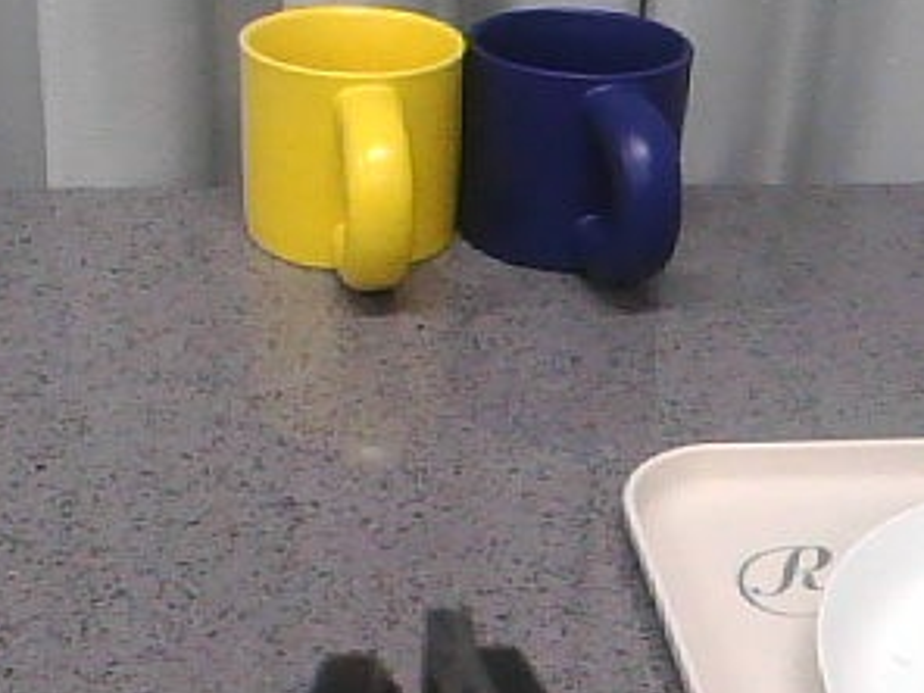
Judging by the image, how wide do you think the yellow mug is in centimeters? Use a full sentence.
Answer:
A gripper closing on the yellow mug needs an opening of about 8.3 cm.
